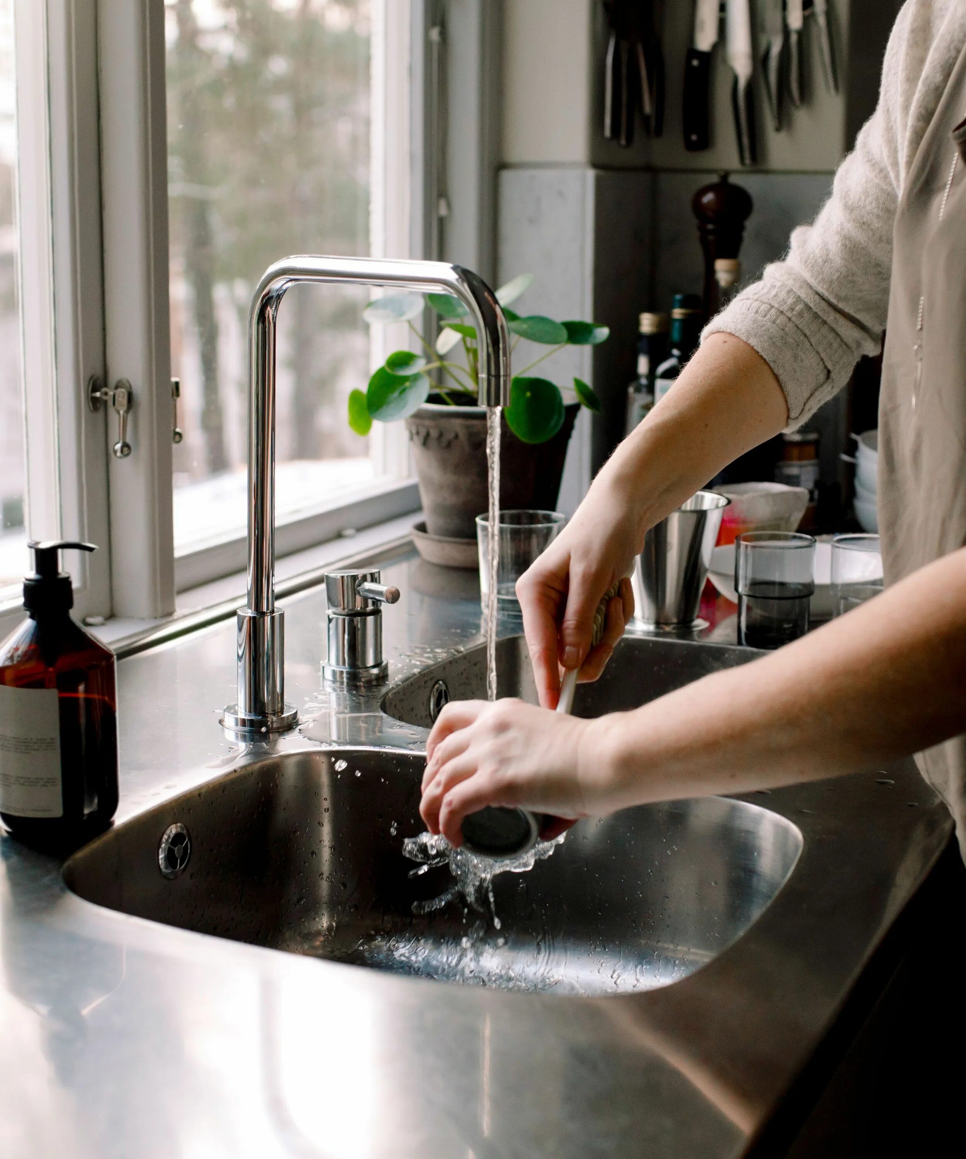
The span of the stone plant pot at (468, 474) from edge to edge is 0.15 metres.
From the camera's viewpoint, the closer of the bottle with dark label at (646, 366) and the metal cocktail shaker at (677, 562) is the metal cocktail shaker.
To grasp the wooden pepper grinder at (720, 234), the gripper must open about 0.05 metres.
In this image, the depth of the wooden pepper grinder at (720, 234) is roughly 2.43 metres.
